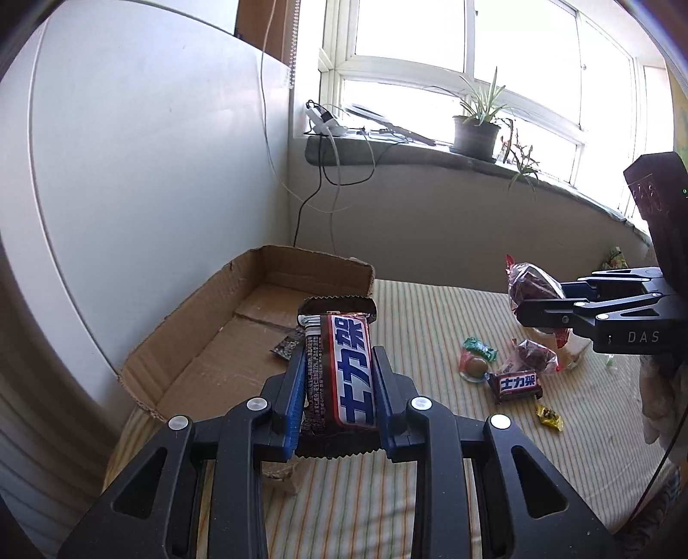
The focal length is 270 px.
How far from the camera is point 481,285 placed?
29.33 inches

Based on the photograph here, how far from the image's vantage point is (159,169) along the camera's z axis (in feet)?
0.68

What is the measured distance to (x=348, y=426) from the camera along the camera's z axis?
8.6 cm

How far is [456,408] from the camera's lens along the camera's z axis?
22.4 cm

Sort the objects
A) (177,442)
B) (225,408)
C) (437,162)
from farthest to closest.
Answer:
(437,162) > (225,408) > (177,442)

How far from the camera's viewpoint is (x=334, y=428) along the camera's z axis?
3.42 inches

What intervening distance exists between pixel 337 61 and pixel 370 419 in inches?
58.34

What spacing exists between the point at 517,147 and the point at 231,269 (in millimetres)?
659

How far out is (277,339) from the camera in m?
0.29

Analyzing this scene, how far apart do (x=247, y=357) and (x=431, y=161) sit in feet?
1.99

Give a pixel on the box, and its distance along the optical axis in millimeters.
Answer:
(207,340), 269 millimeters

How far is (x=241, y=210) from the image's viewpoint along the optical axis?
0.43 m

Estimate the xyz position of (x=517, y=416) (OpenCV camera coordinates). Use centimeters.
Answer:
(18.8, 13.8, 20.7)

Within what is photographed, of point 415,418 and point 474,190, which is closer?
point 415,418

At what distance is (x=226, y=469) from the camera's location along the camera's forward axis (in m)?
0.05

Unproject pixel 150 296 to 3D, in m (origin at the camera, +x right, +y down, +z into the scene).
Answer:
(-0.198, 0.011, 0.227)

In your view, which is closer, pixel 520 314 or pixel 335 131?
pixel 520 314

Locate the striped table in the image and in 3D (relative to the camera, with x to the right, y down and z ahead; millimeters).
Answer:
(430, 327), at (118, 53, 323)

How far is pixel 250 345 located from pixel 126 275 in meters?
0.15
